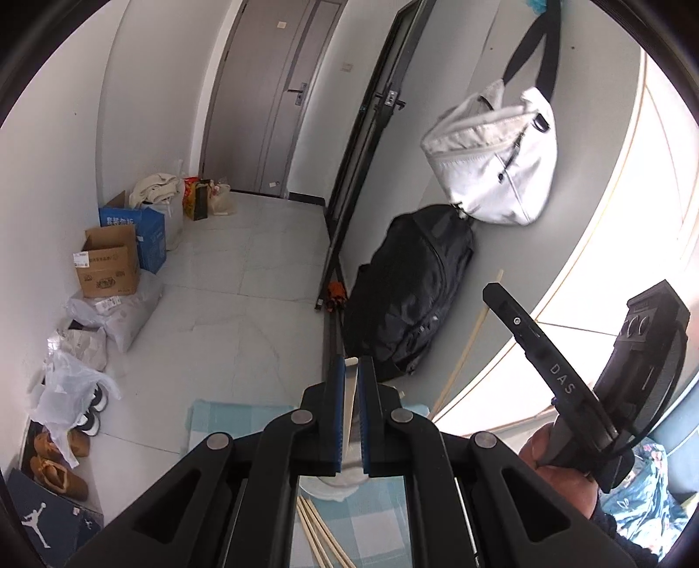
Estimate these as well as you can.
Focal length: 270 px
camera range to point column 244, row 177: 2.155 m
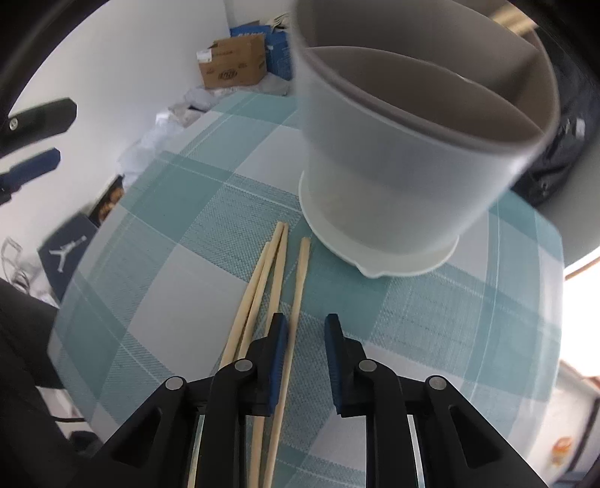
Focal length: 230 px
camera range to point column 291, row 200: 0.161 m
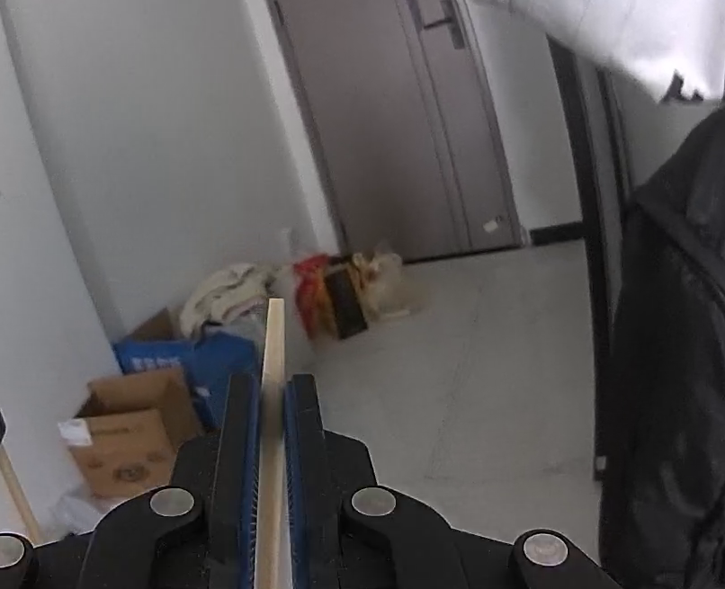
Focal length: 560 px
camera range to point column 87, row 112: 1.305 m
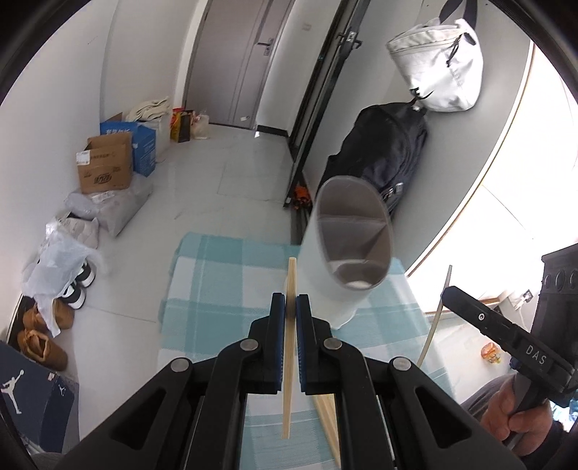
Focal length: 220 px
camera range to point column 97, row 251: 0.567 m
